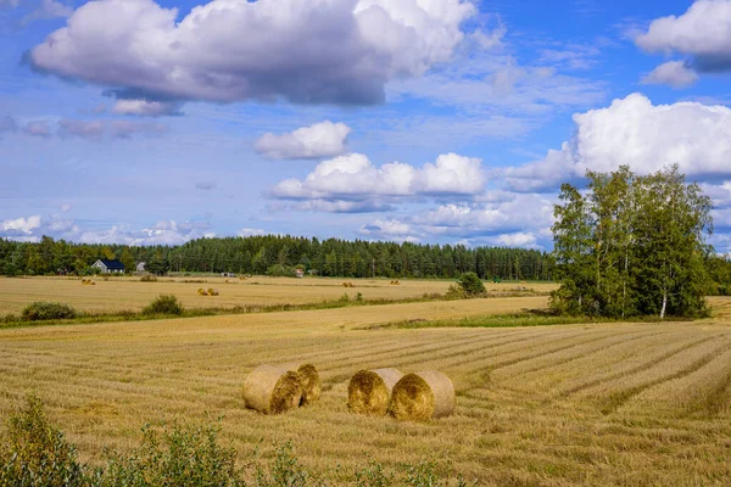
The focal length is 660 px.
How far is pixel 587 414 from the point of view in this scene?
1506cm

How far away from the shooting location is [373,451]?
11.8 meters

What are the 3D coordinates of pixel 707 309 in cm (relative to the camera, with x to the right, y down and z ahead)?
(3066, 596, 5894)

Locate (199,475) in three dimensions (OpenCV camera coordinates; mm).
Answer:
(-1667, 2327, 6586)

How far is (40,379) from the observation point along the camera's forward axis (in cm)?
1986

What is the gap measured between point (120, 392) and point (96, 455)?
663cm

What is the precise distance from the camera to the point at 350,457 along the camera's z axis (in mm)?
11344

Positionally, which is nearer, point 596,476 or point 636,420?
point 596,476

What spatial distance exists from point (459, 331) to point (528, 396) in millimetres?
21712

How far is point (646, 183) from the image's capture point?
5972cm

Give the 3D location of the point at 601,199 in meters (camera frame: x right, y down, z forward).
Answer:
(20.82, -3.93, 58.03)

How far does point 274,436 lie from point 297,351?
14926 millimetres

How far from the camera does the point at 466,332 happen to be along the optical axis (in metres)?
37.5

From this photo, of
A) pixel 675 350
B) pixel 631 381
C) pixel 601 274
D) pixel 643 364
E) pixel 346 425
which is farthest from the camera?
pixel 601 274

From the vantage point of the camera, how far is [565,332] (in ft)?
122

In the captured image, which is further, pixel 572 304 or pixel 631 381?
pixel 572 304

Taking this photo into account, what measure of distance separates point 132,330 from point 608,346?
2712cm

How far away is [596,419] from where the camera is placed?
1455 centimetres

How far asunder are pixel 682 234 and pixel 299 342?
1587 inches

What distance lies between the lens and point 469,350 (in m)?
27.7

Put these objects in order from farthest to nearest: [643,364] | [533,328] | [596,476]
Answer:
[533,328] > [643,364] > [596,476]

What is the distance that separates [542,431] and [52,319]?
4010 cm

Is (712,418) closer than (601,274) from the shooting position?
Yes
